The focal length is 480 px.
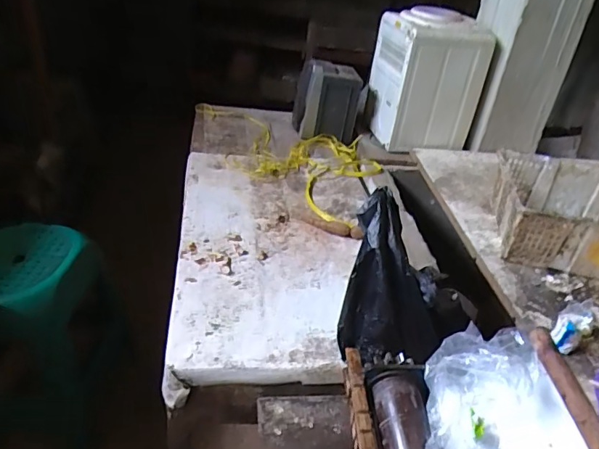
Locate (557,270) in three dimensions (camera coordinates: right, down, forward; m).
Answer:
(0.639, 0.115, 1.172)

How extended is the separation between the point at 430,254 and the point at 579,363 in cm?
43.2

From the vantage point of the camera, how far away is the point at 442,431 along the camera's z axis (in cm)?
49.2

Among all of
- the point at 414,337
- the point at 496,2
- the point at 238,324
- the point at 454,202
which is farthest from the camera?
the point at 496,2

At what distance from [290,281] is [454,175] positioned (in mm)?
743

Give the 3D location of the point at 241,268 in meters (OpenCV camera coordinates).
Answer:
(-0.133, 0.101, 1.095)

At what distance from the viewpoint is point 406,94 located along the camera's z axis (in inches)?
61.35

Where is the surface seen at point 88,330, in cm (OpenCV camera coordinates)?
(-59.7, 30.0, 136.0)

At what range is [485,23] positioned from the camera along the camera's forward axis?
1619 mm

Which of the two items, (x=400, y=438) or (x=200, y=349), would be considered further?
(x=200, y=349)

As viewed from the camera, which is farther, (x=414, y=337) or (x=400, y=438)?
(x=414, y=337)

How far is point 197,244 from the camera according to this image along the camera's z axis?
45.47 inches

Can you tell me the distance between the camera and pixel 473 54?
1.557m

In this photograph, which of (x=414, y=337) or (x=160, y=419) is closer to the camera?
(x=414, y=337)

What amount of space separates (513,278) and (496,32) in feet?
2.914

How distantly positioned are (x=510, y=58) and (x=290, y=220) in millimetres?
961

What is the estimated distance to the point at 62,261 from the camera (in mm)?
1069

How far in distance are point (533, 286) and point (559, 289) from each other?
0.196ft

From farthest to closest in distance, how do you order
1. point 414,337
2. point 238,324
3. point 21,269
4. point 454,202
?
point 454,202, point 21,269, point 238,324, point 414,337

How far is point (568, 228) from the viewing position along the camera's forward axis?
110.0cm

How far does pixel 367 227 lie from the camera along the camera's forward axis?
0.875 m

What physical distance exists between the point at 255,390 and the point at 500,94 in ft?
4.362

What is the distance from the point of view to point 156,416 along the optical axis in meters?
1.404
